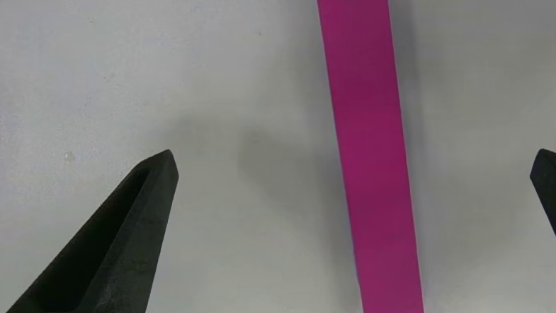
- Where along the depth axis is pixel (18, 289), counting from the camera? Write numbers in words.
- sixteen centimetres
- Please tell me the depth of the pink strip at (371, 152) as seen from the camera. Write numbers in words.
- fourteen centimetres
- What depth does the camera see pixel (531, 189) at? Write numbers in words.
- fifteen centimetres
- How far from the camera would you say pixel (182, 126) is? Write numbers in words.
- fifteen centimetres
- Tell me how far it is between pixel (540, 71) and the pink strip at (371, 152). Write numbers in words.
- six centimetres
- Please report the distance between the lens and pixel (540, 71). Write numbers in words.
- fourteen centimetres
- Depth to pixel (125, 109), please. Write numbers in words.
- fifteen centimetres
